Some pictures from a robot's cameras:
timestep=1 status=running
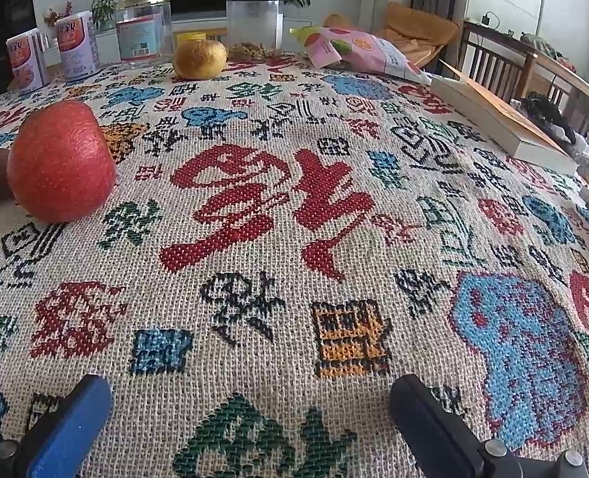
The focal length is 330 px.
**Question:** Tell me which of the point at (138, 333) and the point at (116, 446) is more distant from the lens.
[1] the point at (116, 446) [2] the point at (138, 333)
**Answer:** 2

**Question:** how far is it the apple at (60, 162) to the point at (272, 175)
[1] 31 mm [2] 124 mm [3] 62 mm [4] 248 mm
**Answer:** 2

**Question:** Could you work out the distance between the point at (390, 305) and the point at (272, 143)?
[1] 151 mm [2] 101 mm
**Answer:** 1

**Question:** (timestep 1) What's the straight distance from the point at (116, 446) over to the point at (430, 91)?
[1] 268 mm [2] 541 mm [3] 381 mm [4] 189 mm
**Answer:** 2

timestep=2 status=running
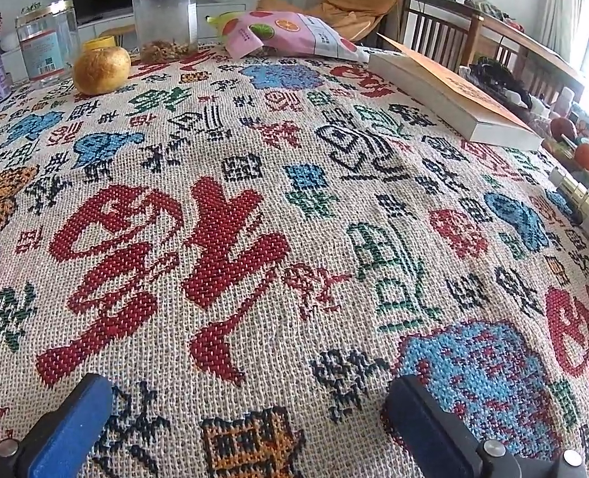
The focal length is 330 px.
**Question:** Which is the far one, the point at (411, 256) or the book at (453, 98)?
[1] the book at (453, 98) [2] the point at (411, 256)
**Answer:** 1

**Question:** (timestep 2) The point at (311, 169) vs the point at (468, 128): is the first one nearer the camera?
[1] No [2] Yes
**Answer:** 2

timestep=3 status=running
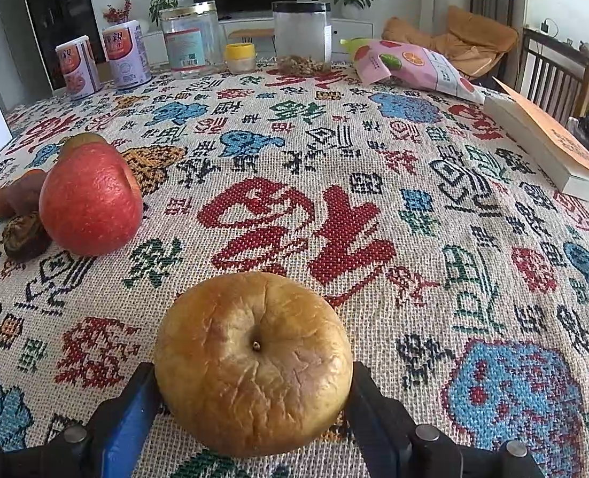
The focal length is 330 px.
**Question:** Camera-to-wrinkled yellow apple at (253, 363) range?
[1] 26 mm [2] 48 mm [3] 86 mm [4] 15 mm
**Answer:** 3

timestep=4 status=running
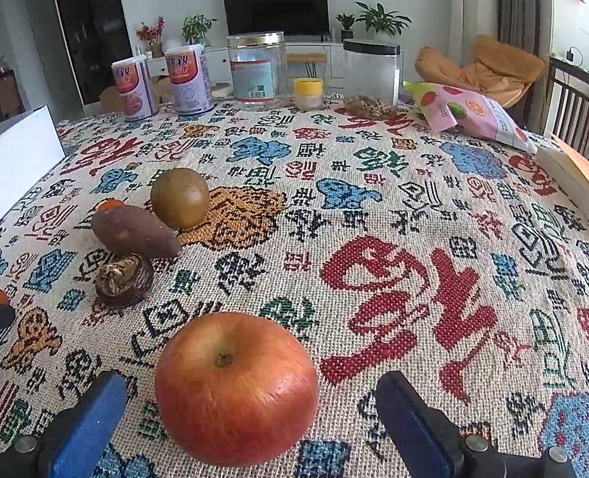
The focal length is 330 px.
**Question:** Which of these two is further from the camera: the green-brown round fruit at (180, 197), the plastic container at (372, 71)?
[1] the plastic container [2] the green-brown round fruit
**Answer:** 1

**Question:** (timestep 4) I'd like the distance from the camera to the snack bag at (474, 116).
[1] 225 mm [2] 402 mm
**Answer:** 2

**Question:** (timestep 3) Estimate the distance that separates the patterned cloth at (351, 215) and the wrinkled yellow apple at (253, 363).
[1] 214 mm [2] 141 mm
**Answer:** 2

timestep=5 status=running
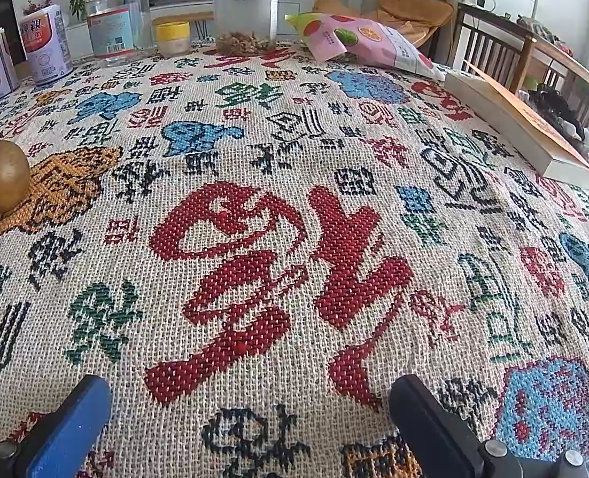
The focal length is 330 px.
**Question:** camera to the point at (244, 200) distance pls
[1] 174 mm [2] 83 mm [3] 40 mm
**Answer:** 1

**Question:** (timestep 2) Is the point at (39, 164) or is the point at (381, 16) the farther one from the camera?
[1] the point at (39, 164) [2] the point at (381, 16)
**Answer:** 2

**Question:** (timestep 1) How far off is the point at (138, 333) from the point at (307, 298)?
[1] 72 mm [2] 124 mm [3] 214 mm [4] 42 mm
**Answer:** 1

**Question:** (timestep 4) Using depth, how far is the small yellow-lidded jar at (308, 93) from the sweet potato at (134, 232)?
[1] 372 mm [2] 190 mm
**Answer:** 1

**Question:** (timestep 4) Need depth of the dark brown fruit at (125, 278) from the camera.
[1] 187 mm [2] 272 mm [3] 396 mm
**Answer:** 1

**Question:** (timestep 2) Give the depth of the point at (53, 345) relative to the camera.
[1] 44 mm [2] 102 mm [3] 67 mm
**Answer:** 2

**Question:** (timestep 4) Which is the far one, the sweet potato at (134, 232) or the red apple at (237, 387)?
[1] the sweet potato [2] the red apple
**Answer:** 1

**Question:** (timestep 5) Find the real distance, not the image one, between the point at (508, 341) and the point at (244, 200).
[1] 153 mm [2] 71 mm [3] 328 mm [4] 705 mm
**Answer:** 1

